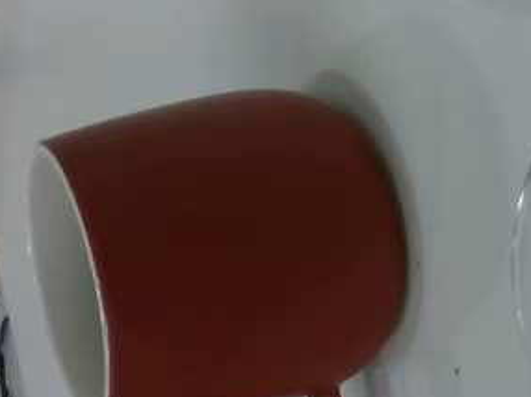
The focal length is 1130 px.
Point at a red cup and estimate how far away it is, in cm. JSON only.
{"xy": [216, 242], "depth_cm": 28.7}
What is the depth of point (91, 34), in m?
0.559
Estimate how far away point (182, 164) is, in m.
0.293
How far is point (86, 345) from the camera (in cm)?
33.5
